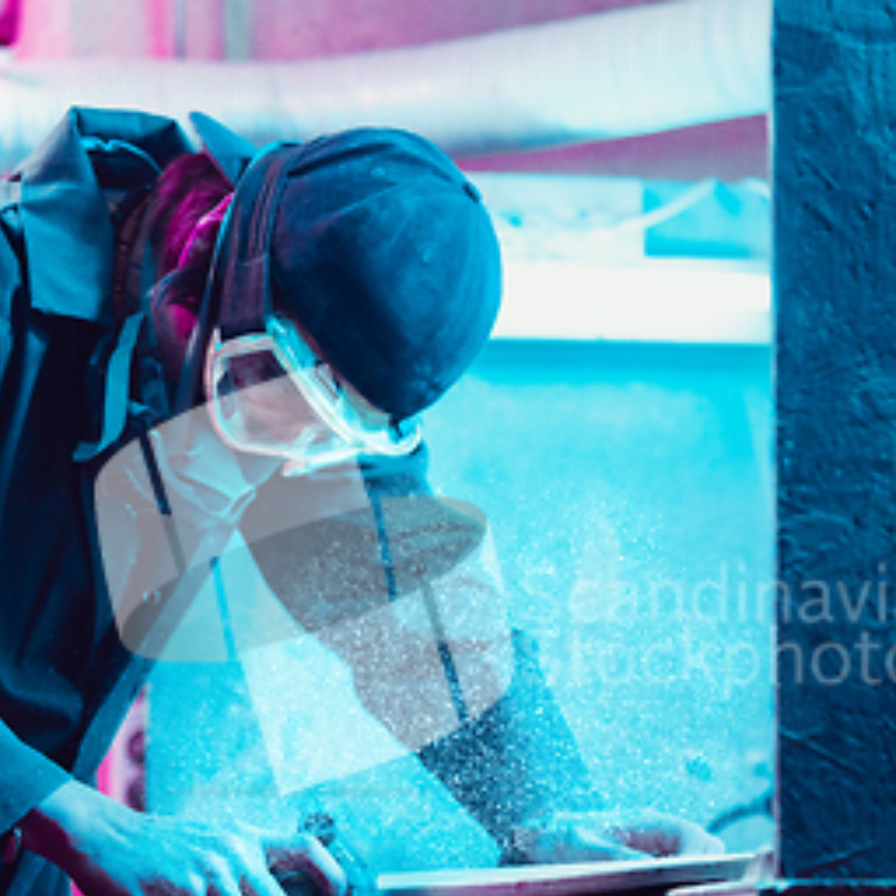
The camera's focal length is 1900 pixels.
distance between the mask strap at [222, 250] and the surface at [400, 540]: 32.7 centimeters
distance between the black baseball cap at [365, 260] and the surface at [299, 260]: 4.0 centimeters
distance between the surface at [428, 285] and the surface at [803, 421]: 29.3 centimeters
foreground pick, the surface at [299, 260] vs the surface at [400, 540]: The surface at [299, 260]
